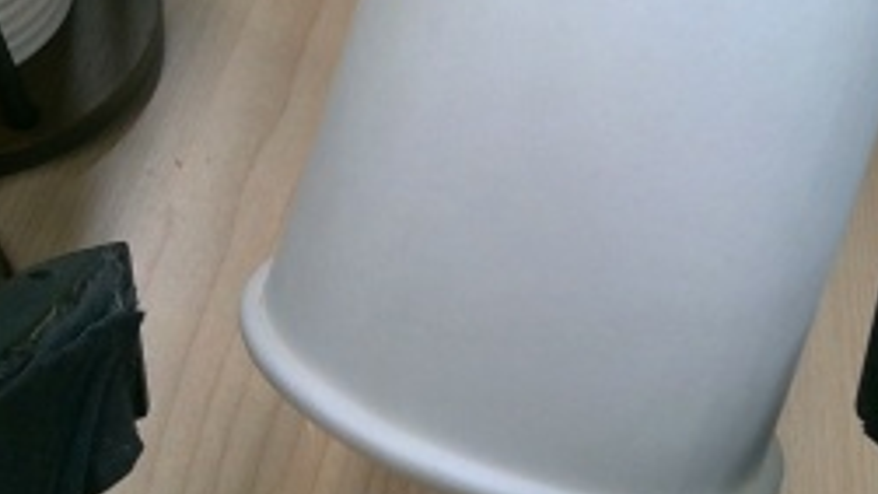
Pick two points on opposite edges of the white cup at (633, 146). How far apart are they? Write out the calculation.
Real size: about 4.5 cm
Endpoints: (344, 58), (849, 213)
Size in the image = sqrt((849 - 344)^2 + (213 - 58)^2) = 528 px
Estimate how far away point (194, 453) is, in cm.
17.2
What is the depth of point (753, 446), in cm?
6.7
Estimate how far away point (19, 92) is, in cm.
17.2
